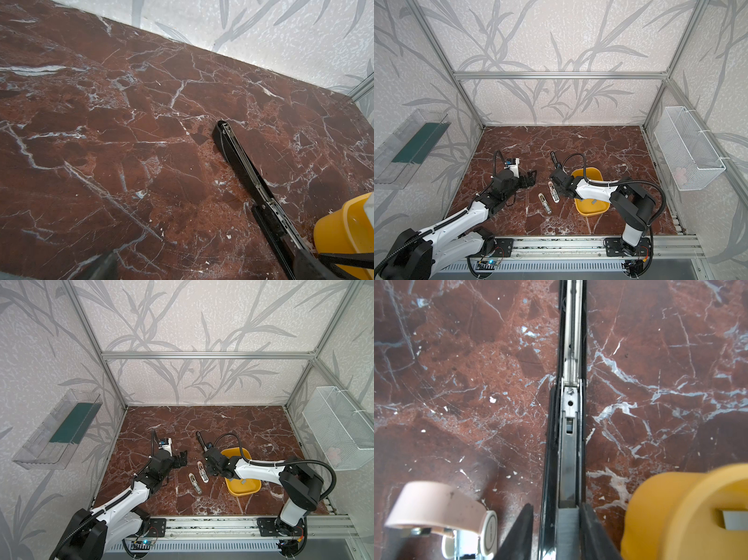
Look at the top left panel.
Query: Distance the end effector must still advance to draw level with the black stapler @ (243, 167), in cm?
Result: 17.1 cm
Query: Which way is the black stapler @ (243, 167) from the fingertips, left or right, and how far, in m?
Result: 0.060 m right
